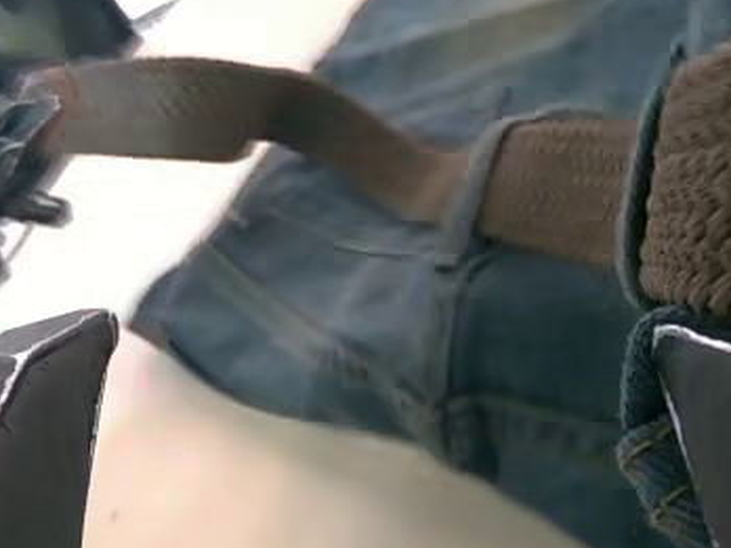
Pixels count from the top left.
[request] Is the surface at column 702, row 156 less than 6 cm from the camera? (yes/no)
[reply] No.
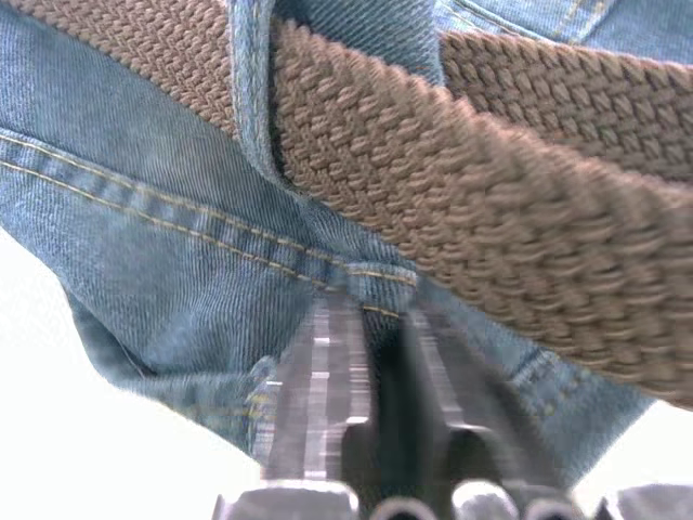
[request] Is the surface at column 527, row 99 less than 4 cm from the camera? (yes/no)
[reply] No.
